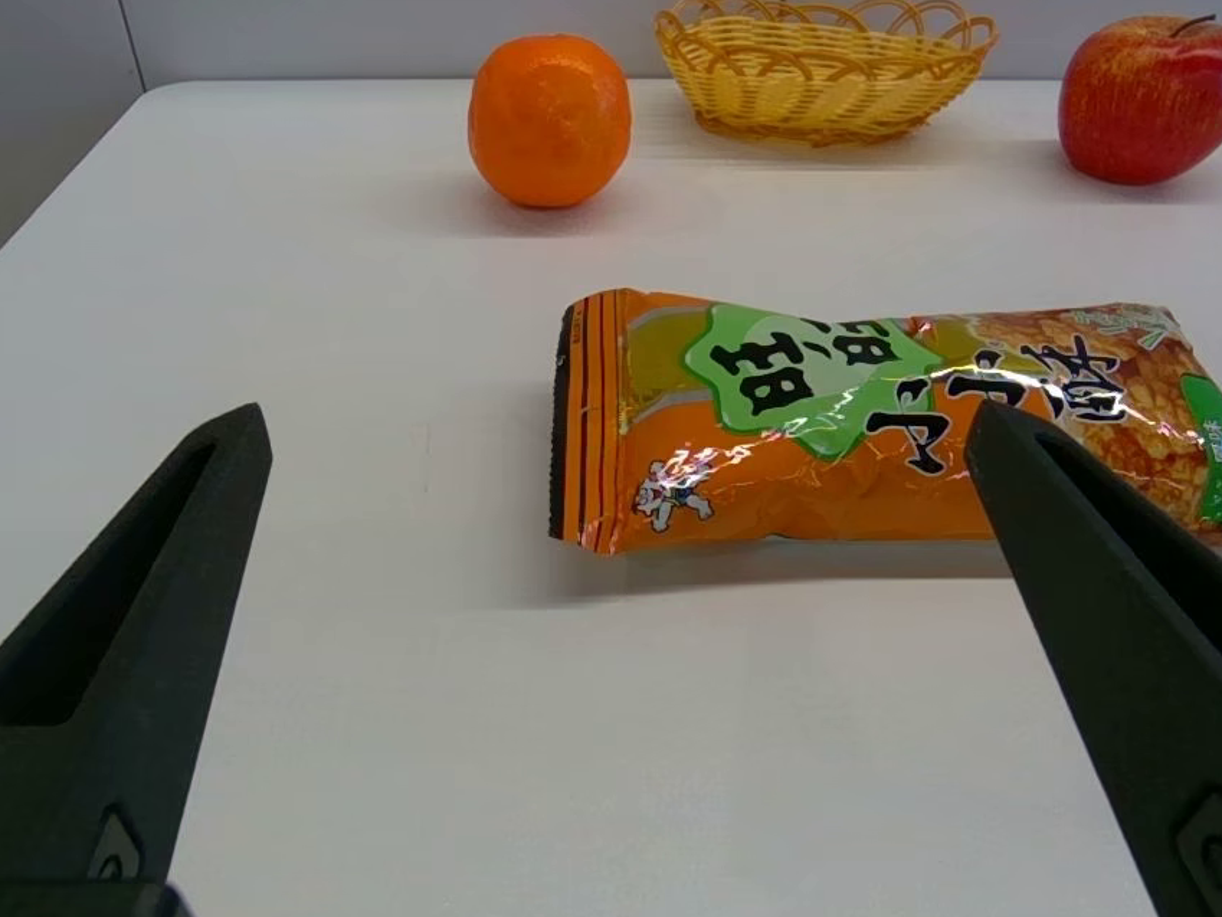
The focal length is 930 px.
[INFO] object width the orange at pixel (550,118): 74 millimetres
[INFO] the orange at pixel (550,118) distance from lens: 404 millimetres
